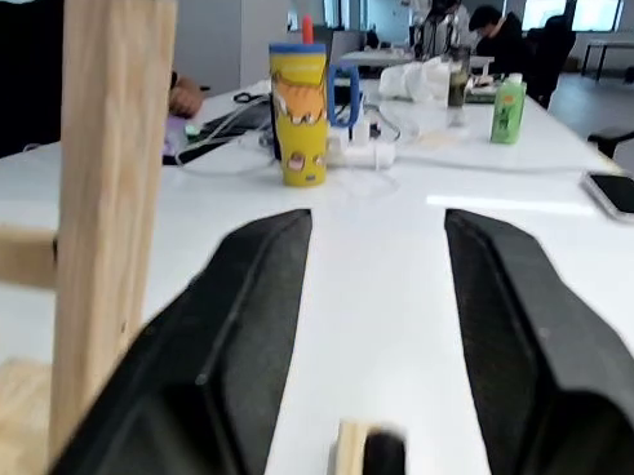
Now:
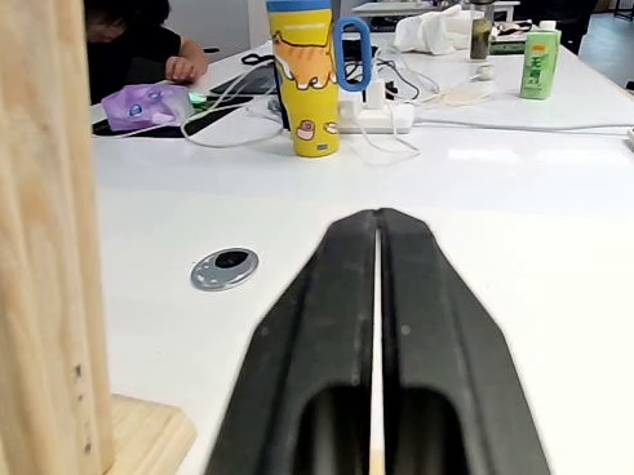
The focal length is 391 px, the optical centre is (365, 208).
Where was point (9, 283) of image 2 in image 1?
[100, 240]
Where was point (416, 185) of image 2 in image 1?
[396, 211]
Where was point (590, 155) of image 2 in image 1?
[549, 193]
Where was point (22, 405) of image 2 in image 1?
[85, 345]
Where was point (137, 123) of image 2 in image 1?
hidden
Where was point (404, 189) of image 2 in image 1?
[386, 214]
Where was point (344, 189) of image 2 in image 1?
[331, 212]
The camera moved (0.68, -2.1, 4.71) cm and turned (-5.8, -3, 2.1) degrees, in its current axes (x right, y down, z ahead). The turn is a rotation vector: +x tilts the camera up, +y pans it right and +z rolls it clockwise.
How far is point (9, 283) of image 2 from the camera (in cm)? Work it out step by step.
In image 1: (100, 240)
Lens distortion: small
With the camera's turn undone = (100, 240) rotated by (5.8, 3, -2.1) degrees = (130, 209)
Shift in x = 130 - 9 = 121 px
Pixels from centre = 130 - 365 = -235 px
Depth = (focal length × move right - pixels from centre × move ahead) / shift = (391 × 0.68 - (-235) × 4.71) / 121 = (265.88 - (-1106.85)) / 121 = 1372.73 / 121 = 11.3 cm
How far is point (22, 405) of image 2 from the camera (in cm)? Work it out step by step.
In image 1: (85, 345)
Lens distortion: small
With the camera's turn undone = (85, 345) rotated by (5.8, 3, -2.1) degrees = (127, 307)
Shift in x = 127 - 22 = 105 px
Pixels from centre = 127 - 365 = -238 px
Depth = (focal length × move right - pixels from centre × move ahead) / shift = (391 × 0.68 - (-238) × 4.71) / 105 = (265.88 - (-1120.98)) / 105 = 1386.86 / 105 = 13.2 cm
